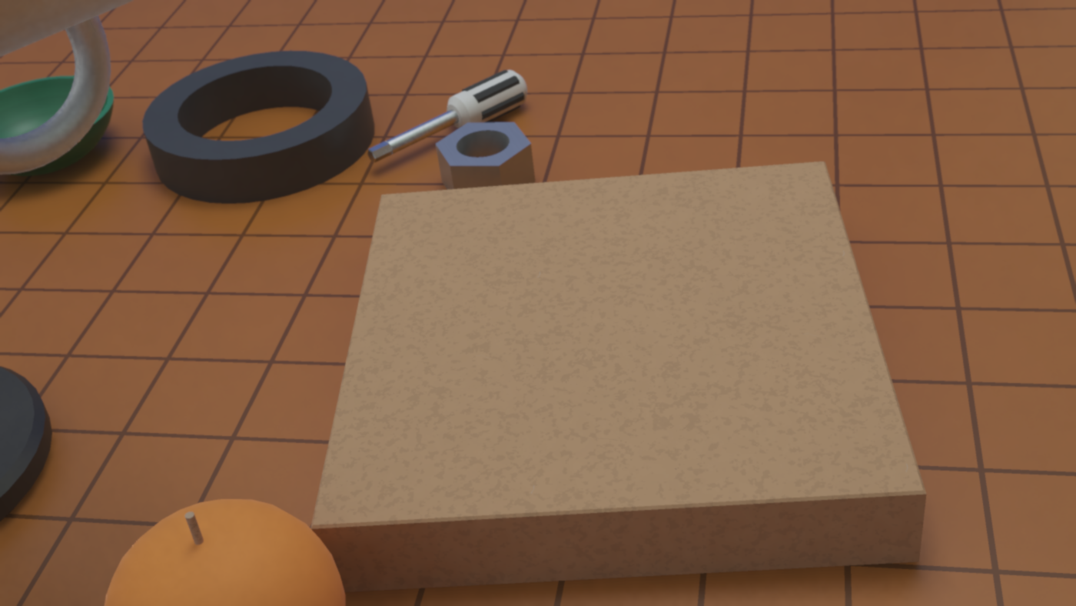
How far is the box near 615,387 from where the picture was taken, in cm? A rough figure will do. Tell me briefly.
Roughly 43 cm from the viewpoint.
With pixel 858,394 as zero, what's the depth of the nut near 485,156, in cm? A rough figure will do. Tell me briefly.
Around 19 cm, I think.
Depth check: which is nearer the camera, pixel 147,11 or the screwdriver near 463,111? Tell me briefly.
The screwdriver near 463,111 is nearer the lens.
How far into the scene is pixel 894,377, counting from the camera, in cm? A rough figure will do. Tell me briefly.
Depth: 47 cm.
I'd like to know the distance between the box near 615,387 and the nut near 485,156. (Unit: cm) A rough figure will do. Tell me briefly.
roughly 21 cm
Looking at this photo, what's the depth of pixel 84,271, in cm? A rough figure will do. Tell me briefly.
Around 58 cm.
